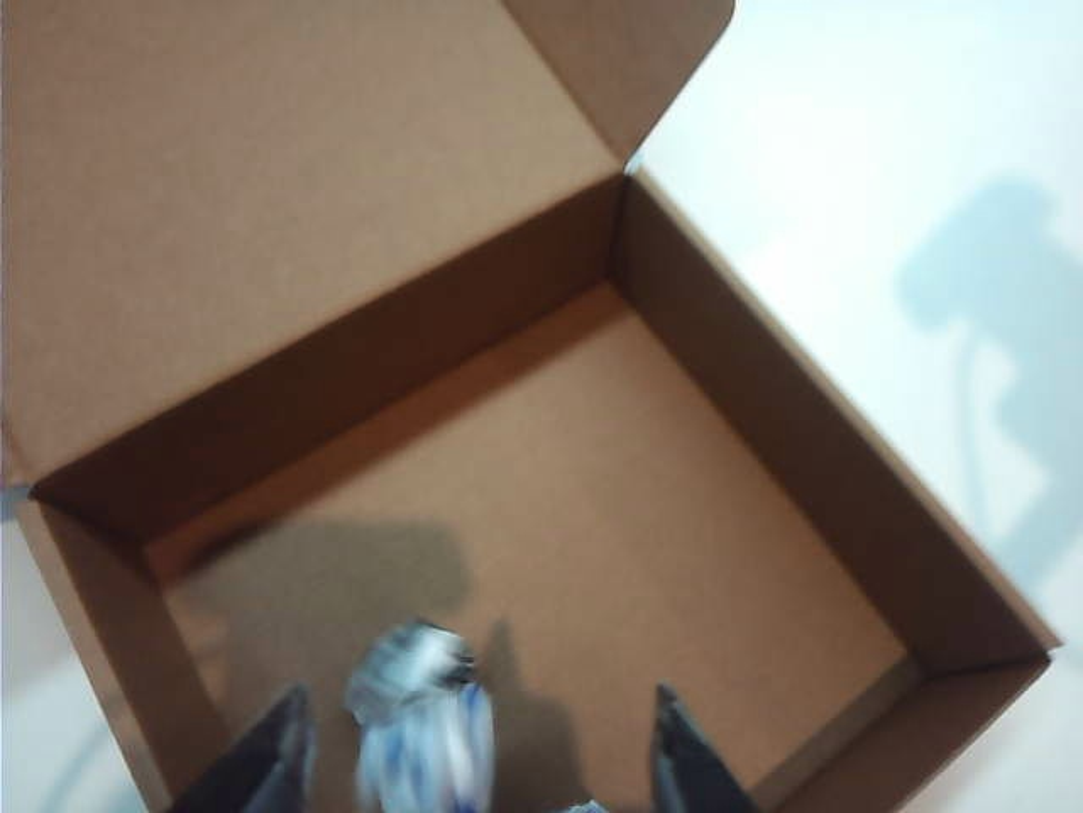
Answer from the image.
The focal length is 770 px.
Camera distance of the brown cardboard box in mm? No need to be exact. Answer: 232 mm
